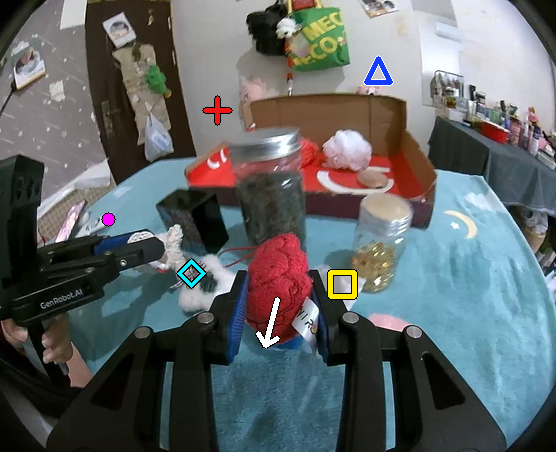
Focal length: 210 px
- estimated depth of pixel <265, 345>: 0.143 m.
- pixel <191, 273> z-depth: 0.196 m.
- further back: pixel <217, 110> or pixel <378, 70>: Pixel <217, 110>.
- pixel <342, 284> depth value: 0.163 m.
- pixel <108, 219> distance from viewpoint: 0.331 m.
